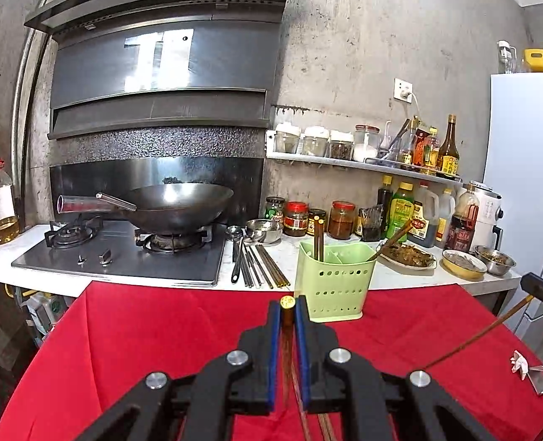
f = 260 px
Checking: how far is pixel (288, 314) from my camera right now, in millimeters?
112
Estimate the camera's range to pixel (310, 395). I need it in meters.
0.061
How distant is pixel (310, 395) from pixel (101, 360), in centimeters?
40.1
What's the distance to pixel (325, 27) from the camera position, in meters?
0.760
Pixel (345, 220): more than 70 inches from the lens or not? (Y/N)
N.
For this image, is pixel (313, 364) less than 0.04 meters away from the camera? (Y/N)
N.
